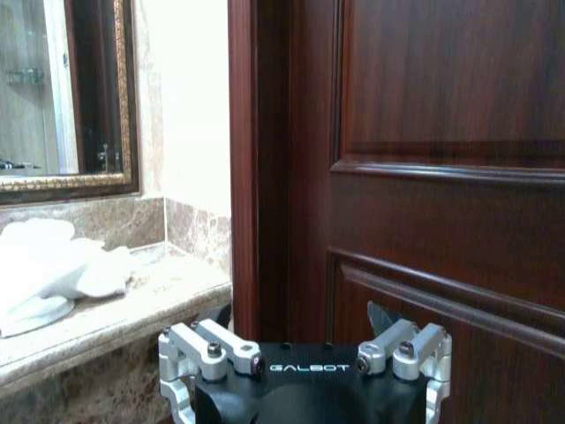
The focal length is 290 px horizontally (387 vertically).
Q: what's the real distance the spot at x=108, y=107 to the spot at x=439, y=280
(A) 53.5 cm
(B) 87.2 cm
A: (B)
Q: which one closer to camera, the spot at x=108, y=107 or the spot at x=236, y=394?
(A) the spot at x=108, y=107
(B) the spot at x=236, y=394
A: (B)
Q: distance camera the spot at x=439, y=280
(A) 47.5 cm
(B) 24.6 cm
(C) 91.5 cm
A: (A)
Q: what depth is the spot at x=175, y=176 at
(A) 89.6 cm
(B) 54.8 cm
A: (A)
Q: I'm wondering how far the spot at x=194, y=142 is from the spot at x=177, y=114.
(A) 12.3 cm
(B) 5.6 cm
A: (A)
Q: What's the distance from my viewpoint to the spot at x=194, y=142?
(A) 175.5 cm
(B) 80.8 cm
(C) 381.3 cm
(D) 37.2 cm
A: (B)
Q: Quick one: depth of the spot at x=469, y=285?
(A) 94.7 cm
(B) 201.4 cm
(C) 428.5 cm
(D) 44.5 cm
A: (D)
